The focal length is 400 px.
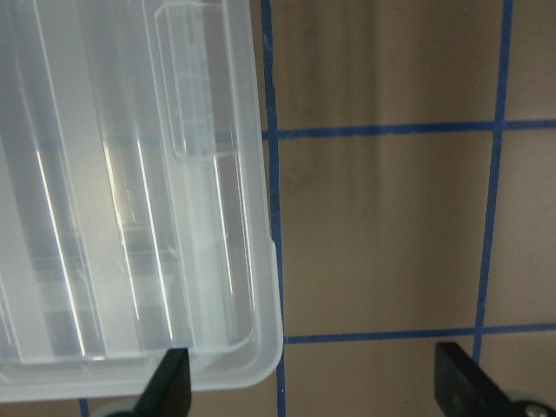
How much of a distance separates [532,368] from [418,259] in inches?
8.50

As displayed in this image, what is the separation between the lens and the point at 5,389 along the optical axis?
27.6 centimetres

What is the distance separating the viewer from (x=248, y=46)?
23.8 centimetres

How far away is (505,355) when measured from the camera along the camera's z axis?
1.619 feet

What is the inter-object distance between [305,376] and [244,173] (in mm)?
334

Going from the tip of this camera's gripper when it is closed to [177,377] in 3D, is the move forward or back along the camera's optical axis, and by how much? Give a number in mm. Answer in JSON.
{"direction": "back", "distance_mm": 30}

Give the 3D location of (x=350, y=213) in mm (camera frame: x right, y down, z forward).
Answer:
(77, 5, 443)

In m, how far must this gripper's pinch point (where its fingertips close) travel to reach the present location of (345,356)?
0.36

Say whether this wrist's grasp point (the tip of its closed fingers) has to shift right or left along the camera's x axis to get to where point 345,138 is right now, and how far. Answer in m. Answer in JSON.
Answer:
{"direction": "right", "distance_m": 0.057}

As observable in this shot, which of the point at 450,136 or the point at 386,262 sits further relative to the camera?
the point at 386,262

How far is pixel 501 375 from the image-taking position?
501 mm

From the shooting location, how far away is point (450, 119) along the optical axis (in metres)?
0.42

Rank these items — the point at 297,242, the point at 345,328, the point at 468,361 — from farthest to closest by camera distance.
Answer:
the point at 345,328
the point at 297,242
the point at 468,361

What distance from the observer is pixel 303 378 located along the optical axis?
49.5 centimetres

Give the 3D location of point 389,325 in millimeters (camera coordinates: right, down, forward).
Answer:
(130, 139, 480)

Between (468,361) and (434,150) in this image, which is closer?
(468,361)

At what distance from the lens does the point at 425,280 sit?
1.528ft

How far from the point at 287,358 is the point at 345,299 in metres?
0.10

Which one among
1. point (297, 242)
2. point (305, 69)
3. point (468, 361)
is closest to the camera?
point (468, 361)

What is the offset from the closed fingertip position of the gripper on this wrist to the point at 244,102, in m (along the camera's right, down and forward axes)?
(-0.034, -0.123, 0.090)

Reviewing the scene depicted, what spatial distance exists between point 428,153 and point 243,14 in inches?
10.45

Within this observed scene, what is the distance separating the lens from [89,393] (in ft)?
0.91

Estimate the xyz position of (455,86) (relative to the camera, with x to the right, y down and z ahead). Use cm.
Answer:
(17.9, -12.4, 41.1)

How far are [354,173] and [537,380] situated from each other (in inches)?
14.17

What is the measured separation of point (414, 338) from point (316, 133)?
10.73 inches

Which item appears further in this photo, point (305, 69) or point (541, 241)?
point (541, 241)

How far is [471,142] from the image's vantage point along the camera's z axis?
0.43 m
